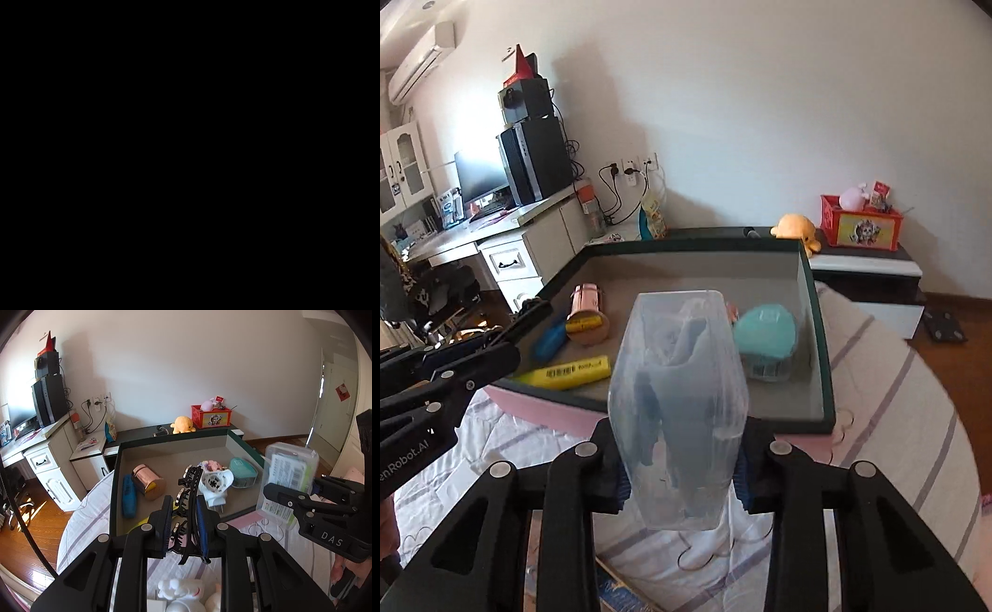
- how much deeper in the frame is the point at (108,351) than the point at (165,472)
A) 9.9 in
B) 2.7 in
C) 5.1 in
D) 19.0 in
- D
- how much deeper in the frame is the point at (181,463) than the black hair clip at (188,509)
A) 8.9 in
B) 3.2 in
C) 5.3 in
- A
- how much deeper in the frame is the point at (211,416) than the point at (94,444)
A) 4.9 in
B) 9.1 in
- B
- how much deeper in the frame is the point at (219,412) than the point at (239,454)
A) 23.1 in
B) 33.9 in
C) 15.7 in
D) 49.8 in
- B
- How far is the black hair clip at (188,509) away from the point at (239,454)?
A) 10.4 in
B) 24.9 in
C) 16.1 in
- A
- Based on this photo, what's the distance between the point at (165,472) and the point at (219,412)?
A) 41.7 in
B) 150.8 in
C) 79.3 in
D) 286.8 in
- A
